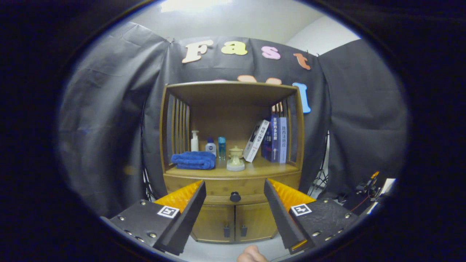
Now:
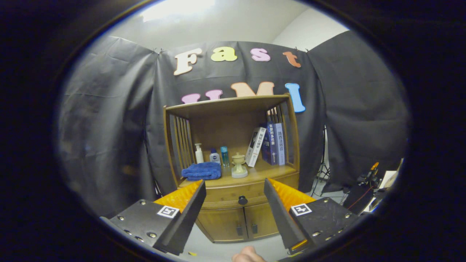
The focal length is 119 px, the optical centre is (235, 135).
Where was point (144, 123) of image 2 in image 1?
[144, 105]
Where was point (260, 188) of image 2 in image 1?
[257, 185]
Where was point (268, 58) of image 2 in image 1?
[278, 56]
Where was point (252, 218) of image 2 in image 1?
[242, 218]
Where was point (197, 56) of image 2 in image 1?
[208, 47]
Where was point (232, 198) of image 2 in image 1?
[224, 193]
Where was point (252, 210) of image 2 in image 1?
[244, 210]
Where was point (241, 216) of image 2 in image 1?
[231, 216]
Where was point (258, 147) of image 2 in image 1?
[259, 141]
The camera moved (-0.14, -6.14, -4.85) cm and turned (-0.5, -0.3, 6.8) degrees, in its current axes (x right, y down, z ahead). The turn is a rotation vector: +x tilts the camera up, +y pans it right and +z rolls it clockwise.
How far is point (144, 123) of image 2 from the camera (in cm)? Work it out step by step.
Match in image 1: (144, 105)
Lens distortion: too large to triangulate
Depth by eye ~ 70.1 cm
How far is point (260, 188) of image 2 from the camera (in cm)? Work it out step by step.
Match in image 1: (257, 185)
Lens distortion: too large to triangulate
Depth by eye ~ 44.6 cm
